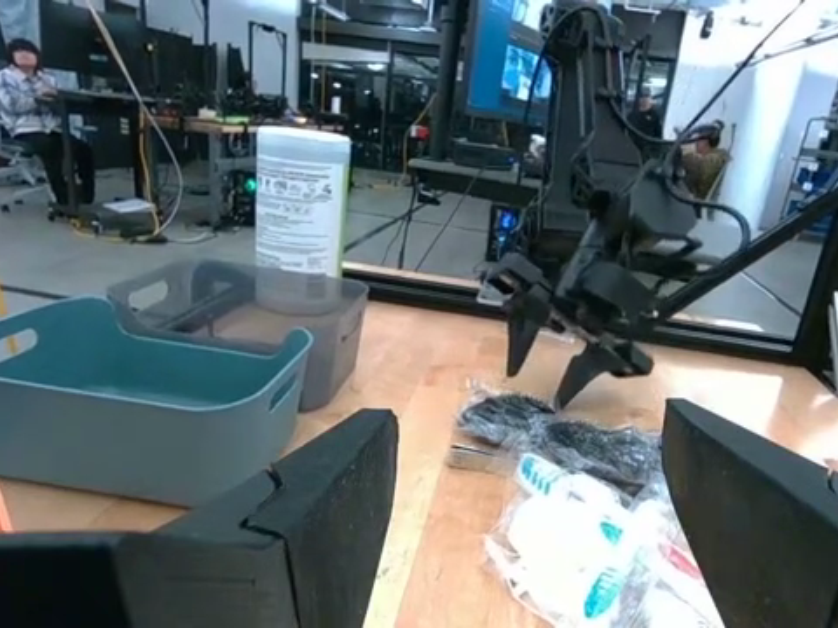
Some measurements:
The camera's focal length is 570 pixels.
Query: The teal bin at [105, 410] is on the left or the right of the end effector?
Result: left
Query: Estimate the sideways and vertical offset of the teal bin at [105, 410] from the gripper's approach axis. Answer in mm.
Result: 214 to the left and 96 down
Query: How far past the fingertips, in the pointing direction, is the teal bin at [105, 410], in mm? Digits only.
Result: 174
